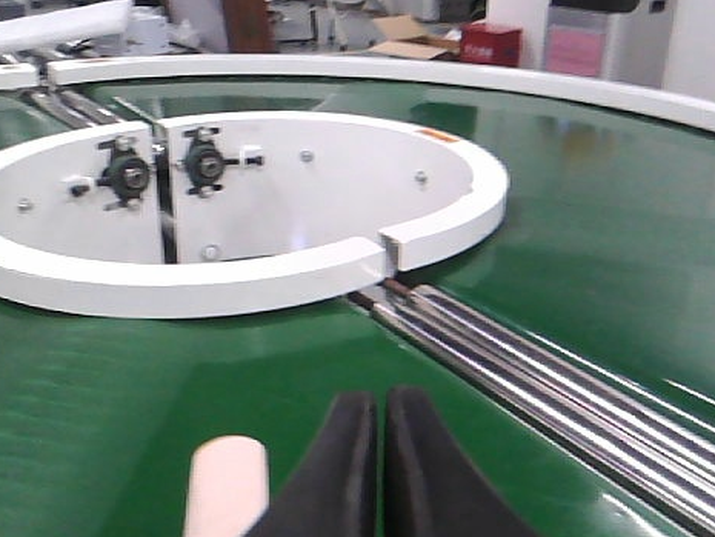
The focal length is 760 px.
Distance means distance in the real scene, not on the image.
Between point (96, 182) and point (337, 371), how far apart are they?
595 millimetres

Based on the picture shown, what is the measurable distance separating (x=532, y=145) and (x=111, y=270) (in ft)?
2.44

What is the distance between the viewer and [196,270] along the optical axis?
25.43 inches

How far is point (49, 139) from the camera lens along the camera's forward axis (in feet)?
3.27

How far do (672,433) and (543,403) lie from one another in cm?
8.6

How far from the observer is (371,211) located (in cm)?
112.8

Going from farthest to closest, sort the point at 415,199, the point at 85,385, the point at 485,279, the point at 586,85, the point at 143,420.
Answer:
the point at 586,85, the point at 415,199, the point at 485,279, the point at 85,385, the point at 143,420

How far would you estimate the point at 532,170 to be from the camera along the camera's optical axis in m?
1.06

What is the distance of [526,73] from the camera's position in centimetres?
156.1

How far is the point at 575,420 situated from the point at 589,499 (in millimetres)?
78

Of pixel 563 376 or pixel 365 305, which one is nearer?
pixel 563 376

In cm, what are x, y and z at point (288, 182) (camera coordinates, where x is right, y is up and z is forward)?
(-10.5, 13.3, 116.8)

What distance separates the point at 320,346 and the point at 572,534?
251 millimetres

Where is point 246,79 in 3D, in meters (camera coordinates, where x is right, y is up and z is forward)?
(-0.237, 0.407, 1.636)

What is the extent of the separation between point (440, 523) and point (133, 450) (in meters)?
0.45

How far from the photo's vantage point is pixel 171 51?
6.811ft

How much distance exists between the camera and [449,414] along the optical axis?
52.9 cm

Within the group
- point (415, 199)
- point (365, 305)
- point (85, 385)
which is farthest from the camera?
point (415, 199)

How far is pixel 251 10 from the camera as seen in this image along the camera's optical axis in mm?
2016

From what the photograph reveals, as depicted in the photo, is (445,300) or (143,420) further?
(445,300)

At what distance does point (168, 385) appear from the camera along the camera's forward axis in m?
0.56

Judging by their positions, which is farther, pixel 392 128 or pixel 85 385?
pixel 392 128

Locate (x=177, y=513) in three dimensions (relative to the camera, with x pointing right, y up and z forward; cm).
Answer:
(-10.2, -14.0, 44.2)
